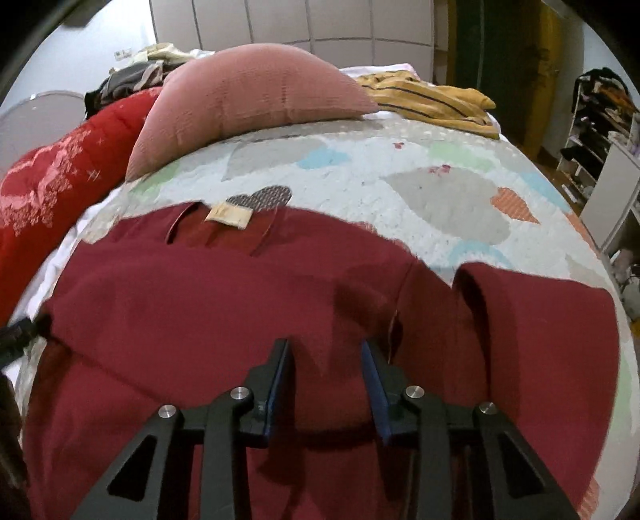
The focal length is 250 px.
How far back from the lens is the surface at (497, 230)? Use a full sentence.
The camera sees the surface at (497, 230) at a depth of 0.168 meters.

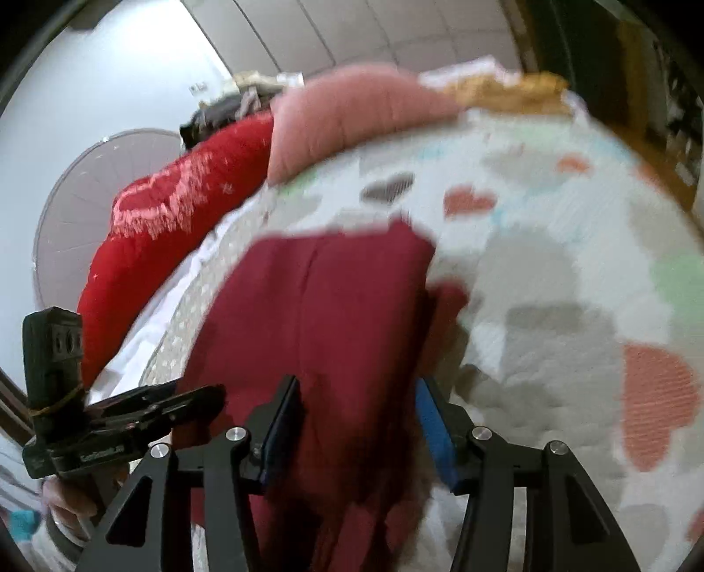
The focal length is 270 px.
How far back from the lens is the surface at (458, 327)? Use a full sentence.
The camera sees the surface at (458, 327) at a depth of 0.184 meters.

